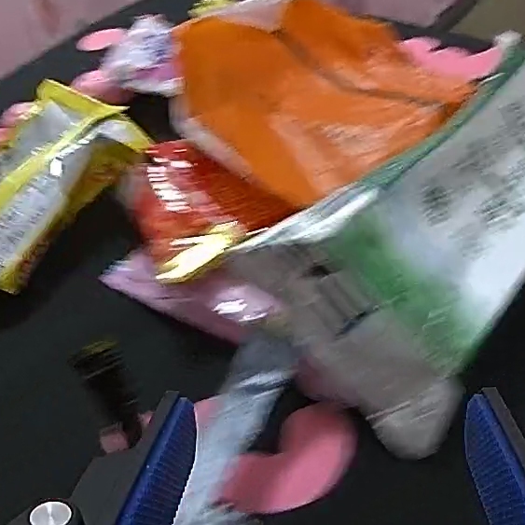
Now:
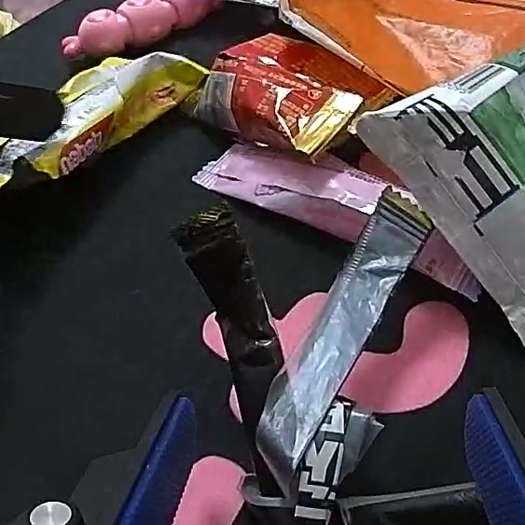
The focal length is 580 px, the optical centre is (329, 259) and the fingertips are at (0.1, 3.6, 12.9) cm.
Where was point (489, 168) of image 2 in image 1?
[340, 294]
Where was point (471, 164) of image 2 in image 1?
[323, 291]
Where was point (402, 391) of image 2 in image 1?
[280, 491]
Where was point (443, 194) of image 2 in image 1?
[303, 318]
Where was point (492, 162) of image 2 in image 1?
[343, 289]
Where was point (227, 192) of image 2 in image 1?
[133, 295]
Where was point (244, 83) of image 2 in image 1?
[146, 193]
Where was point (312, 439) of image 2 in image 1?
out of view
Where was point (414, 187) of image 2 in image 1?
[278, 311]
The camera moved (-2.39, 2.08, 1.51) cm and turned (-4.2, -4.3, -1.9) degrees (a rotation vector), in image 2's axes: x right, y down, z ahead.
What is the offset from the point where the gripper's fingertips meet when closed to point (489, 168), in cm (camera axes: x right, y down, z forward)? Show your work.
In image 1: (340, 294)
Lens distortion: small
With the camera's turn undone = (340, 294) rotated by (4.2, 4.3, 1.9) degrees = (383, 253)
Parallax in x = 383 - 489 = -106 px
Pixels from centre = 383 - 329 = 54 px
Depth = (focal length × move right - pixels from centre × move ahead) / parallax = (580 × (-2.39) - 54 × 1.51) / (-106) = (-1386.2 - 81.54) / (-106) = -1467.74 / (-106) = 13.8 cm
Right of the camera ≈ 4.0 cm
Down from the camera ≈ -2.3 cm
Offset = (right, down, depth) - fingertips = (4.0, -2.3, 13.8) - (0.1, 3.6, 12.9) = (3.9, -5.9, 0.9) cm
Between the fingers? no
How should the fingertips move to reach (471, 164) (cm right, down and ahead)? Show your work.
In image 1: (323, 291)
Lens distortion: small
With the camera's turn undone = (323, 291) rotated by (4.2, 4.3, 1.9) degrees = (366, 249)
Parallax in x = 366 - 471 = -105 px
Pixels from centre = 366 - 329 = 37 px
Depth = (focal length × move right - pixels from centre × move ahead) / parallax = (580 × (-2.39) - 37 × 1.51) / (-105) = (-1386.2 - 55.87) / (-105) = -1442.07 / (-105) = 13.7 cm
Right of the camera = (x - centre x) × depth / focal length = (471 - 329) × 13.7 / 580 = 3.4 cm
Down from the camera = (y - centre y) × depth / focal length = (164 - 259) × 13.7 / 580 = -2.2 cm
Offset = (right, down, depth) - fingertips = (3.4, -2.2, 13.7) - (0.1, 3.6, 12.9) = (3.3, -5.8, 0.8) cm
Between the fingers? no
